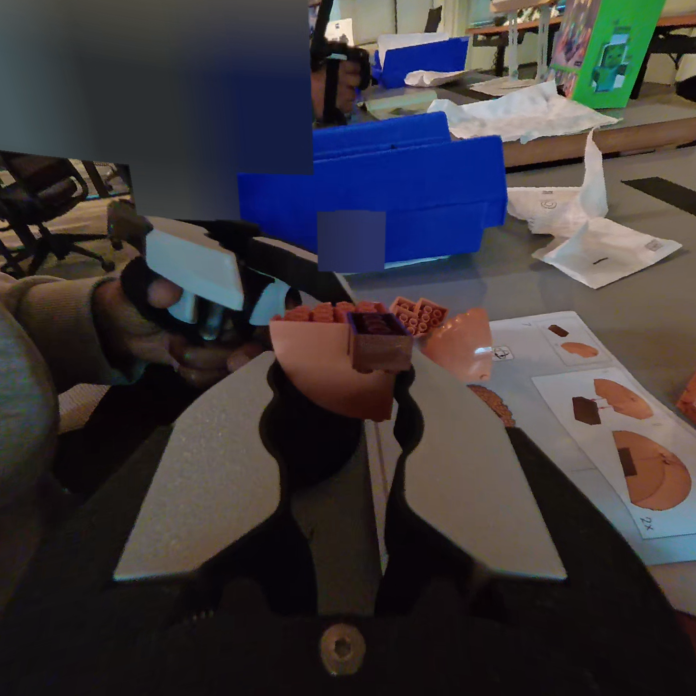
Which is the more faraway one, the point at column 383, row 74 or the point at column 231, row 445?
the point at column 383, row 74

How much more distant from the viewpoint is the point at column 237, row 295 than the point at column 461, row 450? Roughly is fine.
2 inches

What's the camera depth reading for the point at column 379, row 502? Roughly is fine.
8 inches

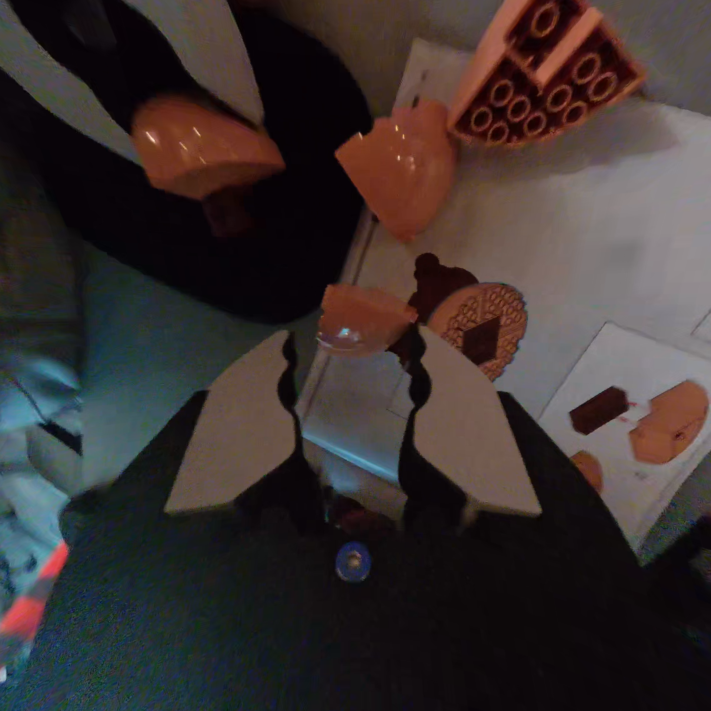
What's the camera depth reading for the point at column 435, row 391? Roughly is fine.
4 inches

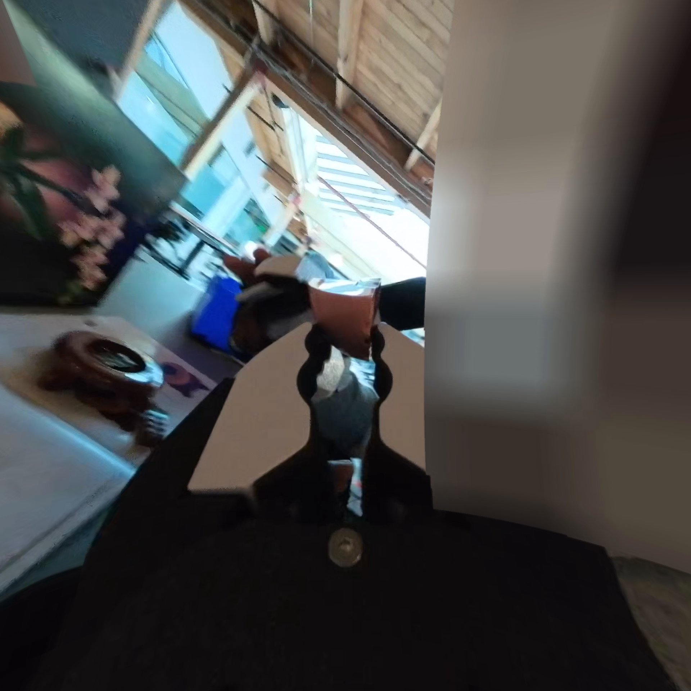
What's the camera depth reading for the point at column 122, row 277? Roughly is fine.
20 inches

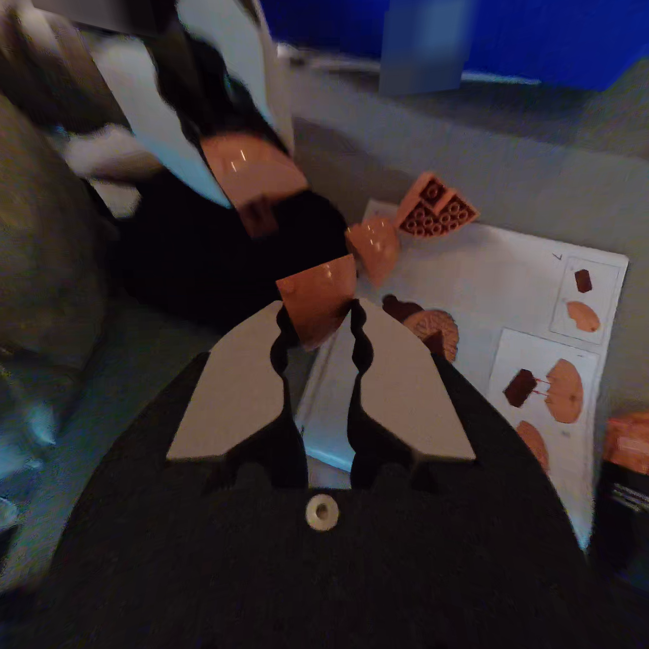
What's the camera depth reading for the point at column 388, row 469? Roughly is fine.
2 inches

